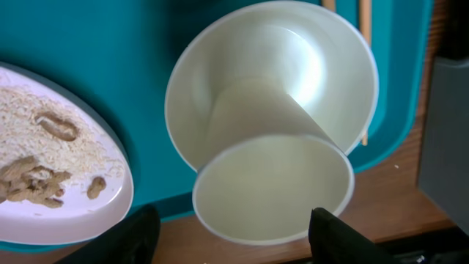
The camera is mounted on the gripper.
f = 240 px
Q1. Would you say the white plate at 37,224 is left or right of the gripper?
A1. Left

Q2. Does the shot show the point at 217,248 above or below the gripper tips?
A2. Below

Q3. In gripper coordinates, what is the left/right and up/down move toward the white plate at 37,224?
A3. Left: 7.7 inches and down: 4.5 inches

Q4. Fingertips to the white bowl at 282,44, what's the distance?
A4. 4.3 inches

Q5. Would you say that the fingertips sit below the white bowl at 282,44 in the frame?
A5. Yes

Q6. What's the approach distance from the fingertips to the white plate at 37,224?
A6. 3.9 inches

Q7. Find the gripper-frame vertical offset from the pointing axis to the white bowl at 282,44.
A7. Up: 2.2 inches

